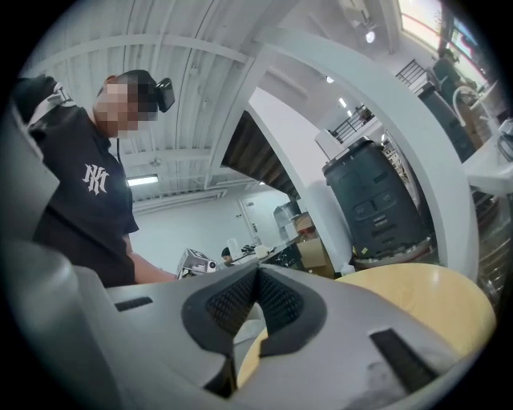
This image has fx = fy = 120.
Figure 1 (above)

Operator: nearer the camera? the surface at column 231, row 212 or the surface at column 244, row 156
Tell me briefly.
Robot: That's the surface at column 244, row 156.
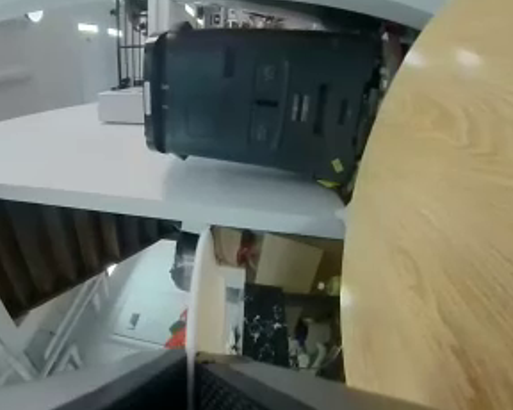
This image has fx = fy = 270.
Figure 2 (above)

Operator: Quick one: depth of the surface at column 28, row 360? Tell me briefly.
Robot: That's 5.5 feet.
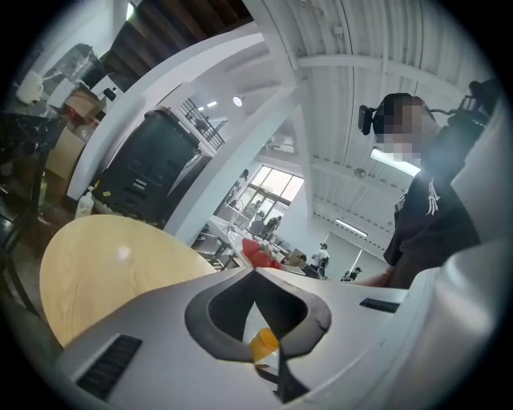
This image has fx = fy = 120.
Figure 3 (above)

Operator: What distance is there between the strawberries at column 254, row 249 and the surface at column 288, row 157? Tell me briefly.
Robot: ~18.3 feet
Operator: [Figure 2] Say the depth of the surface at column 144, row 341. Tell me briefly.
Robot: 10.0 feet or so.
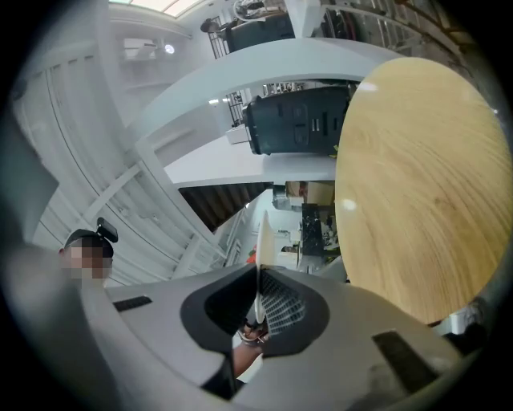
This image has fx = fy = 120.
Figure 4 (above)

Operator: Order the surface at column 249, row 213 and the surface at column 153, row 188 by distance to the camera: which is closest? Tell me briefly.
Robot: The surface at column 153, row 188 is closer to the camera.
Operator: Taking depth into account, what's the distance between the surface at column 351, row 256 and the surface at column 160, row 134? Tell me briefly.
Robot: My estimate is 16.9 feet.
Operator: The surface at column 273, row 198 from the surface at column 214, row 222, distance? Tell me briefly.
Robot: About 4.6 feet.
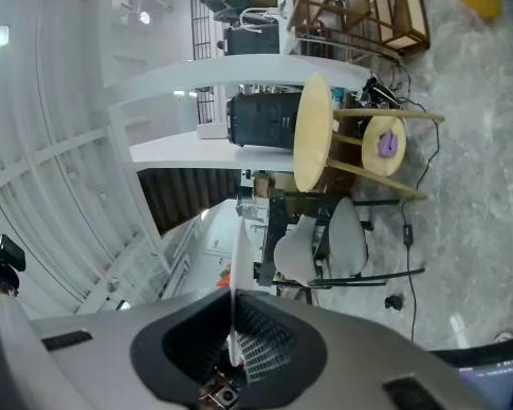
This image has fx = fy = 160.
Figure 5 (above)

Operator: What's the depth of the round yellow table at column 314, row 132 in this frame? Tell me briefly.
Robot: I'd say 2.1 feet.
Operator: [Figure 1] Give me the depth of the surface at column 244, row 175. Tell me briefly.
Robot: The depth is 10.8 feet.
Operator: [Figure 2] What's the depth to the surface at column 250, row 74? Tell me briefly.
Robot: Depth: 3.1 feet.
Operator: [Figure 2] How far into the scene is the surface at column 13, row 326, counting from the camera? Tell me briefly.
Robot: Close to 4.9 feet.
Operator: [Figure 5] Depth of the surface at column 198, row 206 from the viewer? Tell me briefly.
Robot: The surface at column 198, row 206 sits about 10.2 feet away.
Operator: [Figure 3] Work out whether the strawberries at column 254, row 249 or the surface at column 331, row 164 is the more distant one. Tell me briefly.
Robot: I think the surface at column 331, row 164.
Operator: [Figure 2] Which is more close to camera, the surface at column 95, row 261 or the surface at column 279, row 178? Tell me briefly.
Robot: The surface at column 279, row 178.
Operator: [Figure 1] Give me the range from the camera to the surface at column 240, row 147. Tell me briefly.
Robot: Its depth is about 7.1 feet.
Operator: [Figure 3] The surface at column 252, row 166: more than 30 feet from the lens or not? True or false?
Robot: False.
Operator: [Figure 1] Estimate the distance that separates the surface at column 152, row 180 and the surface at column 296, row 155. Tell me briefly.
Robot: Close to 7.5 feet.
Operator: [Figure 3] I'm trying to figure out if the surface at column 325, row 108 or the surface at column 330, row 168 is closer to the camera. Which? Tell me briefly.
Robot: It looks like the surface at column 325, row 108 is nearer.
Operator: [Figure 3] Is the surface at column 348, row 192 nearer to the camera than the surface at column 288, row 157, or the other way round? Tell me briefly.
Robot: The surface at column 348, row 192 is closer to the camera.
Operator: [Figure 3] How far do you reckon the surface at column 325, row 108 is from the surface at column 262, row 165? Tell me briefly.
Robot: They're about 14.5 feet apart.
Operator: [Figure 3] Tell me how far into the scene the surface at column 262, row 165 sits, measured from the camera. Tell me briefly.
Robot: 18.5 feet, roughly.
